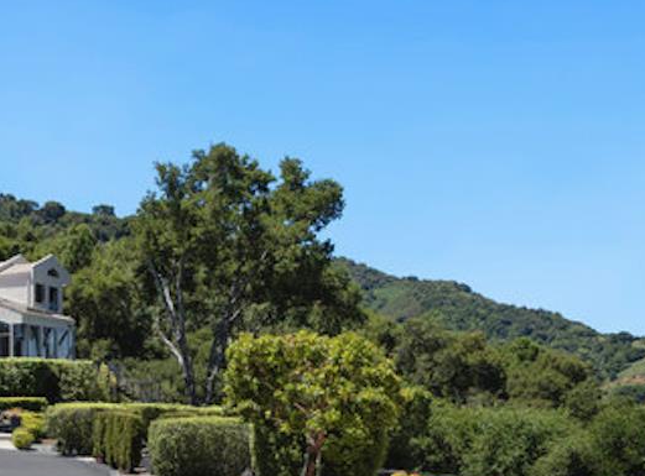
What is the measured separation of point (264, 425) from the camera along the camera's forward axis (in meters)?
16.2

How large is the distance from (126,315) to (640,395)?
38679 mm

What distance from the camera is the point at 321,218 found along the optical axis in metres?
46.1

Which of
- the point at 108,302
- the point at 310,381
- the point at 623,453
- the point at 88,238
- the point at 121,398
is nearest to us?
the point at 310,381

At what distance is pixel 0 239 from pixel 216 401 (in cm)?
3406

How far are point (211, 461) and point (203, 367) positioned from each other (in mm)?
42907

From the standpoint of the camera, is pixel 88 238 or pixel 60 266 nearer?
pixel 60 266

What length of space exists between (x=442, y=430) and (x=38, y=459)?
25.0 m

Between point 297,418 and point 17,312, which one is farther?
point 17,312

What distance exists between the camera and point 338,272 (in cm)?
4850

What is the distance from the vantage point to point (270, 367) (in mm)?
15817

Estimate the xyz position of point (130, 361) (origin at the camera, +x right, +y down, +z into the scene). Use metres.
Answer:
(-12.50, 8.09, 58.30)

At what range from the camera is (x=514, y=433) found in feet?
139

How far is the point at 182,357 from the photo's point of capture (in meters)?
46.0

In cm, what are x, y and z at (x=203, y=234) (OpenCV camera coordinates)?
(-588, -14, 4477)

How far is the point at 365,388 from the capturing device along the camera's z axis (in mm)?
15606

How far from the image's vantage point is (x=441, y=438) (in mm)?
45298

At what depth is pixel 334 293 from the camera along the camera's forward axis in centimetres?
4778

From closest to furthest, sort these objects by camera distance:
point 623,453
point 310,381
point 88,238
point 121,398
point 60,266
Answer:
point 310,381 → point 623,453 → point 121,398 → point 60,266 → point 88,238

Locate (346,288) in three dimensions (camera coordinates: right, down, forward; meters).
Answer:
(1.09, 2.74, 48.91)

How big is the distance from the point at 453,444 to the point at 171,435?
92.5ft

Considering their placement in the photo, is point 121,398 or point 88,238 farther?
point 88,238

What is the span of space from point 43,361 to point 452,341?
1677 inches
